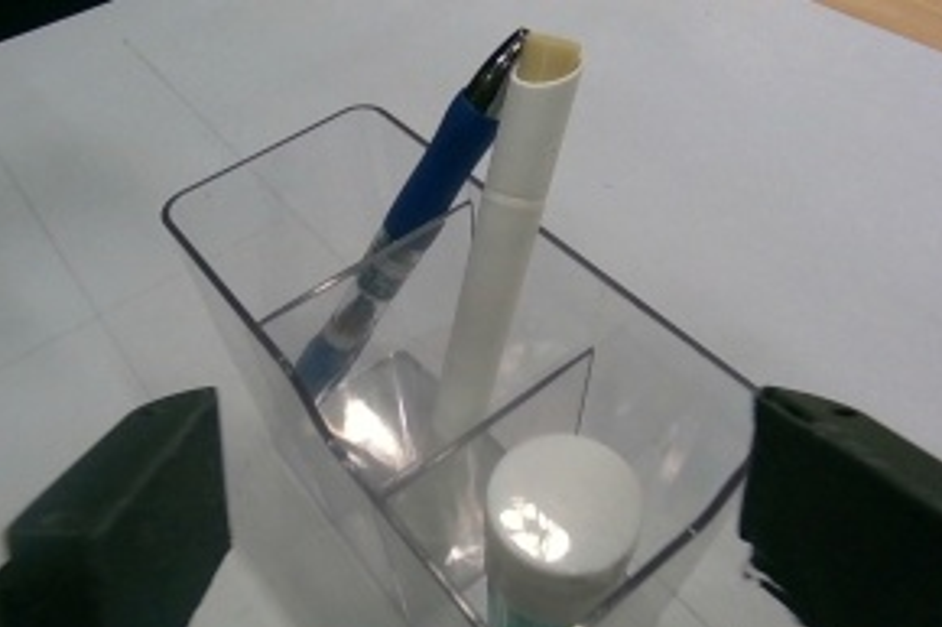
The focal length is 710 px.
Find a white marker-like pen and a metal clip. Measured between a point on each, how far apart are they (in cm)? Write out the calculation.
White marker-like pen: at (511, 229), depth ≈ 14.8 cm
Metal clip: at (495, 73), depth ≈ 13.7 cm
Difference in the image plane ≈ 2.8 cm
Depth difference = 14.8 - 13.7 = 1.1 cm
Total distance = sqrt(difference in the image plane^2 + depth difference^2) = sqrt(2.8^2 + 1.1^2) = 3.0 cm
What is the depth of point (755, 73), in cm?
34.2
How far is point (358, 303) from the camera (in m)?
0.16
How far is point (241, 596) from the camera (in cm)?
21.3
